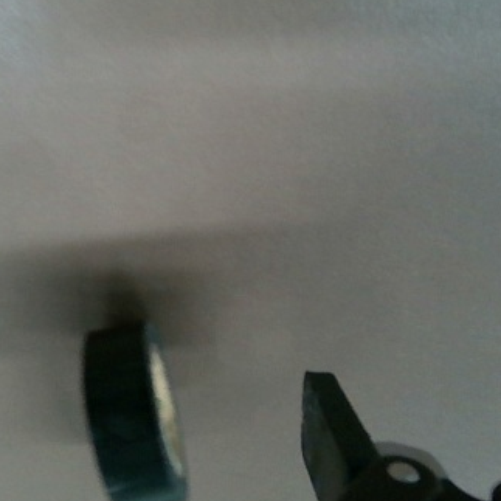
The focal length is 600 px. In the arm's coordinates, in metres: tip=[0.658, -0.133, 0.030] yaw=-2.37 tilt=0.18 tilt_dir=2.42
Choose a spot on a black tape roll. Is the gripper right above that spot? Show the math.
Black tape roll: pixel (134, 419)
Spot straight below the gripper: (126, 410)
Gap right in the image ~ 0.003 m
Gap up in the image ~ 0.003 m
Image right, in the arm's axes = (cos(yaw), sin(yaw)) = (cos(-2.37), sin(-2.37)) = (-0.717, -0.697)
Image up, in the arm's axes = (-sin(yaw), cos(yaw)) = (0.697, -0.717)
Move = gap right * image right + gap up * image up = 0.003 * (-0.717, -0.697) + 0.003 * (0.697, -0.717) = (0.000, -0.004) m
Target = tip + move = (0.658, -0.133) + (0.000, -0.004) = (0.658, -0.137) m
Length of the move = sqrt(0.000**2 + (-0.004)**2) = 0.004 m
Lined up (within 0.02 m)? 0.004 < 0.02, so yes
